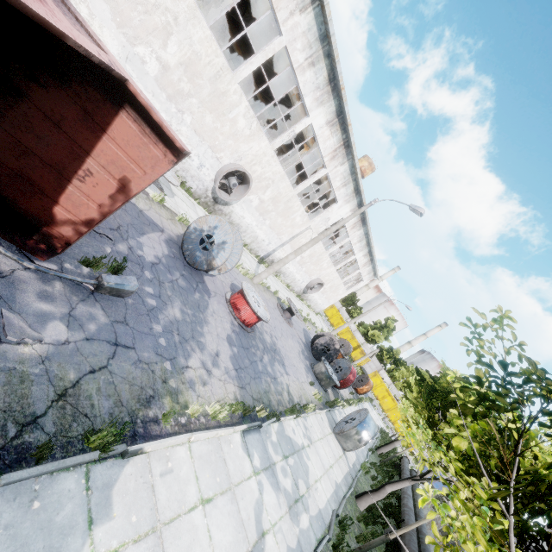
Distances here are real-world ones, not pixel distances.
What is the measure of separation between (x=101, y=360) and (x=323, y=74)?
15.7m

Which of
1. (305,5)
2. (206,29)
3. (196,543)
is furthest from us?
(305,5)

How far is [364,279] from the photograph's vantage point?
3706cm

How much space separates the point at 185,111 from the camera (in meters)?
12.5

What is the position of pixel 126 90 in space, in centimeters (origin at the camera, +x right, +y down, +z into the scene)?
(-207, -256, 383)

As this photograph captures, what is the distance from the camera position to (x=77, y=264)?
209 inches

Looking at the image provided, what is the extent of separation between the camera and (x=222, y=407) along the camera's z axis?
21.0 ft

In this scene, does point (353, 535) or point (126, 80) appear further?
point (353, 535)

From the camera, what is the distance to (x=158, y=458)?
14.8 feet

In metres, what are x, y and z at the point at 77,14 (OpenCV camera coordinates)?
(-2.26, -2.97, 3.14)

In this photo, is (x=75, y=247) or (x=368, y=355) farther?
(x=368, y=355)

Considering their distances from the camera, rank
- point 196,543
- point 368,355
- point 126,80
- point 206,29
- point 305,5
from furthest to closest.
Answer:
point 368,355 → point 305,5 → point 206,29 → point 196,543 → point 126,80

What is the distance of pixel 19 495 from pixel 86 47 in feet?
15.0

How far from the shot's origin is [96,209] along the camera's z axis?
468 centimetres

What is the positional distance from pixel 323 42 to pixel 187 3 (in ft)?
20.2

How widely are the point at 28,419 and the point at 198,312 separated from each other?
5415mm

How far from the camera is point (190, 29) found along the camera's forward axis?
10438 millimetres

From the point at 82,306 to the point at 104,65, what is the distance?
3.77 meters

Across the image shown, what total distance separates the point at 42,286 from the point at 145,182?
2.36 meters

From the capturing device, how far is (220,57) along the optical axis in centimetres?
1149

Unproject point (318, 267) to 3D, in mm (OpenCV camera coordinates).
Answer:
(4505, -865, 29125)

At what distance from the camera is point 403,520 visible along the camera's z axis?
38.8ft

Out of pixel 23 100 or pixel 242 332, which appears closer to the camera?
pixel 23 100
